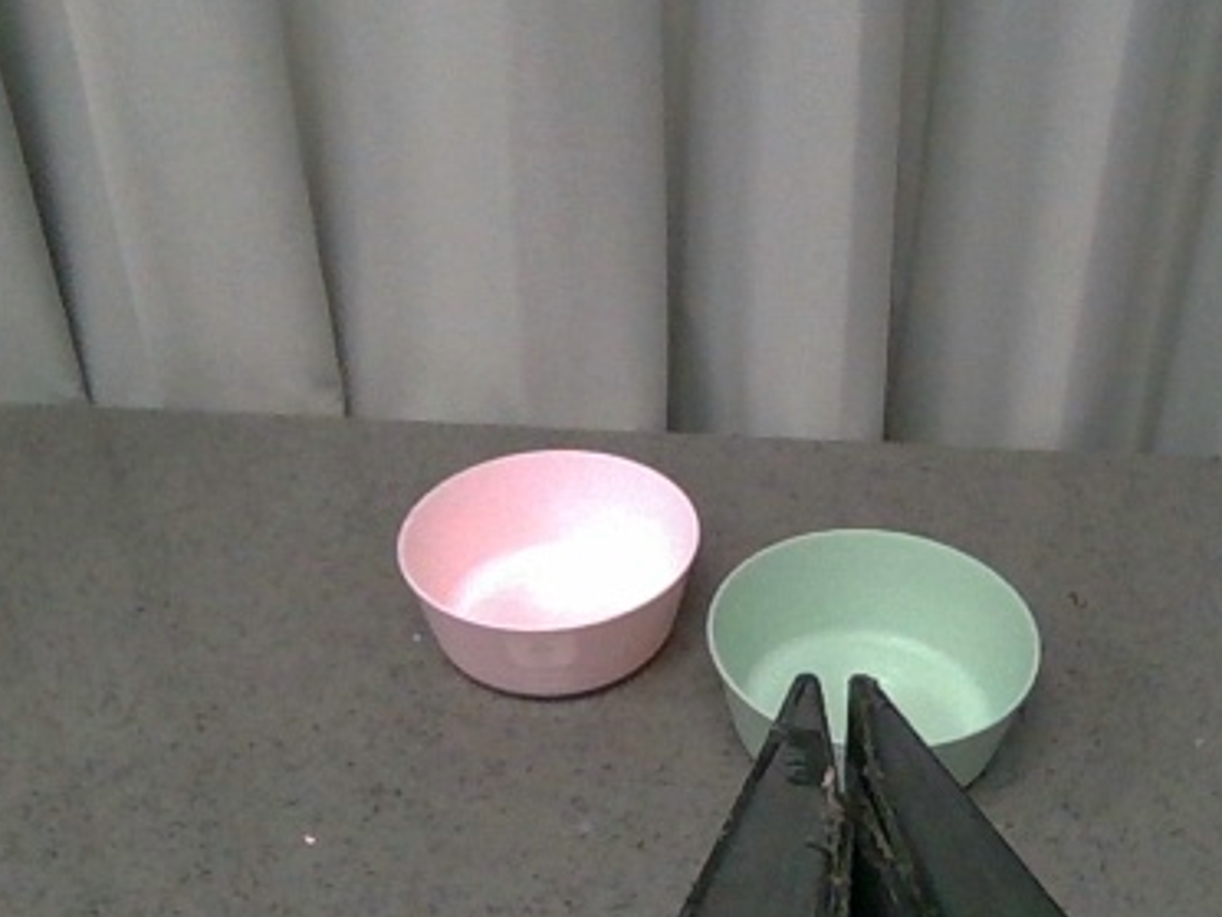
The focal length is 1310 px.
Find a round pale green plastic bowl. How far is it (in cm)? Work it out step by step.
Pixel: (905, 612)
Opposite edges: (706, 625), (1035, 671)
Apparent size = √((1035 - 706)² + (671 - 625)²) = 332 px
Real size ≈ 11.9 cm
Depth = focal length · real size / apparent size = 1310 · 11.9 / 332 = 47.0 cm
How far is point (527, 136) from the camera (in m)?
0.598
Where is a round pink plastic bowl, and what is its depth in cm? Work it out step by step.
Pixel: (540, 557)
Opposite edges: (402, 573), (684, 573)
Apparent size = 684 - 402 = 282 px
Real size ≈ 11.3 cm
Depth = focal length · real size / apparent size = 1310 · 11.3 / 282 = 52.5 cm
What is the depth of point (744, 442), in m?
0.672
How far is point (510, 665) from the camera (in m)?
0.488
